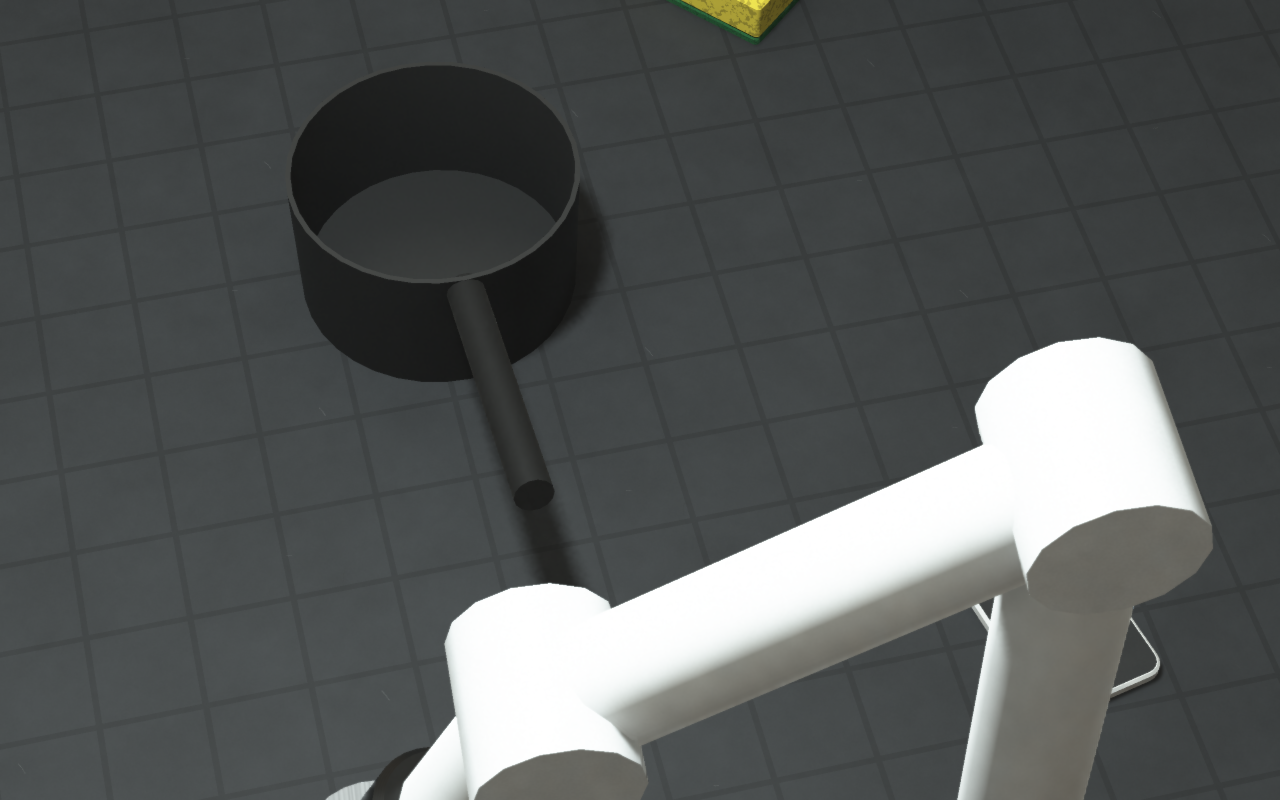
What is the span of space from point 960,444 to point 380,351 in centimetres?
34.1

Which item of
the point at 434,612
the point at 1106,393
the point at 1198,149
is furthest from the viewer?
the point at 1198,149

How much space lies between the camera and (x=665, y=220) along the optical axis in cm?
171.2

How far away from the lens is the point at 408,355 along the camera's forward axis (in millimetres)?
1615

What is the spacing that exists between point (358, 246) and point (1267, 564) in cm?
56.9

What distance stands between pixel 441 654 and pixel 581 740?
643 millimetres

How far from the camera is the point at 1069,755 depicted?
3.150 ft

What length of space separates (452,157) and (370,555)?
28.6 centimetres

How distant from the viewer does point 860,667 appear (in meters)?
1.523

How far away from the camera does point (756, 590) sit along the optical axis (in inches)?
34.55

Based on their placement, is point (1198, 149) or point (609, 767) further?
point (1198, 149)

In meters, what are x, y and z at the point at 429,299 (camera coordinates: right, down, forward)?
(-0.119, -0.057, 1.569)

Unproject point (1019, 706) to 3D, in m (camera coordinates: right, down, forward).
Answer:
(0.128, 0.103, 0.938)

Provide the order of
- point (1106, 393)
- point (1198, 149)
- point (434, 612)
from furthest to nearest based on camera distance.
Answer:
point (1198, 149)
point (434, 612)
point (1106, 393)

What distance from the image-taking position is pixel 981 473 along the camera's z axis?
85.5cm

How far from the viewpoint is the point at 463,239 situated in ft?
5.559

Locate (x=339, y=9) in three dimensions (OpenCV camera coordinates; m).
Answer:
(-0.196, -0.254, 1.814)

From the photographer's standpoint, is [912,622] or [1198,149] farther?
[1198,149]

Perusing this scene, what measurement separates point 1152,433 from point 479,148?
91.8cm

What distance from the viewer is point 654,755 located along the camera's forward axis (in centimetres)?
148.8

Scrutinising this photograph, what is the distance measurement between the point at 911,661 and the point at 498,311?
308 millimetres

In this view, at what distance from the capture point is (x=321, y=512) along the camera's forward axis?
157.8 centimetres
